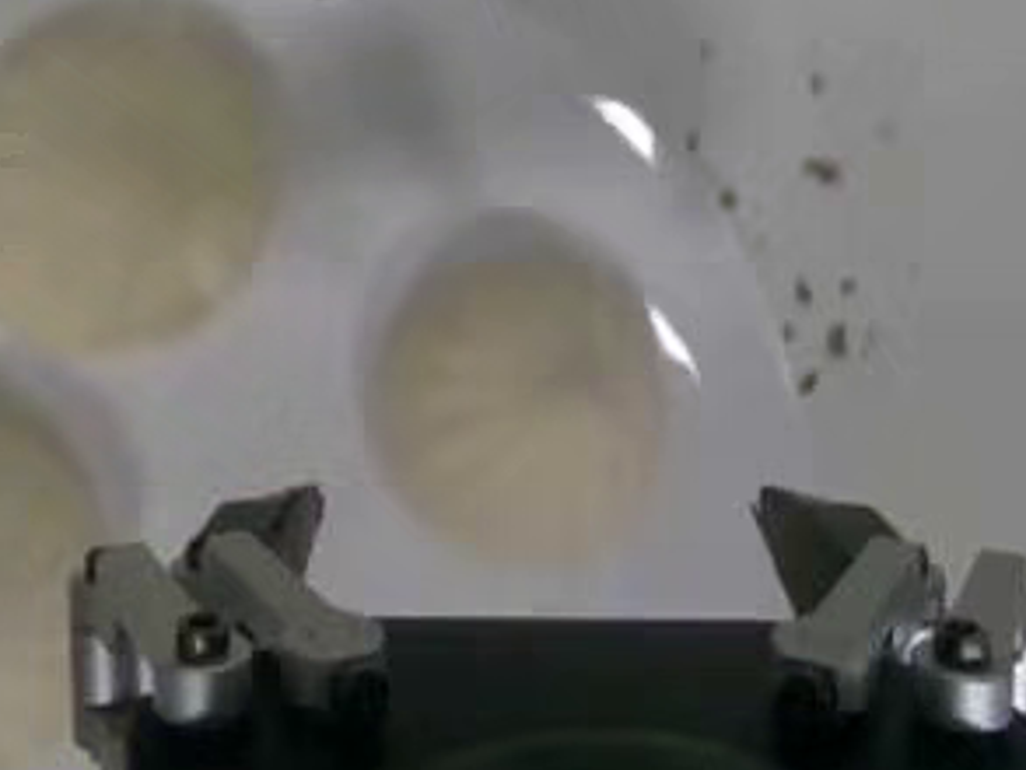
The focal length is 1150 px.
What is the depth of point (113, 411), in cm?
28.2
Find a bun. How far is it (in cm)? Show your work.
Position in the image: (516, 397)
Opposite edges: (518, 253), (518, 561)
Apparent size = 561 − 253 = 308 px
Actual size ≈ 8.4 cm
Depth = focal length × actual size / apparent size = 1150 × 8.4 / 308 = 31.4 cm
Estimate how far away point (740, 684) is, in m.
0.15
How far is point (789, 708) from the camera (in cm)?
14.9
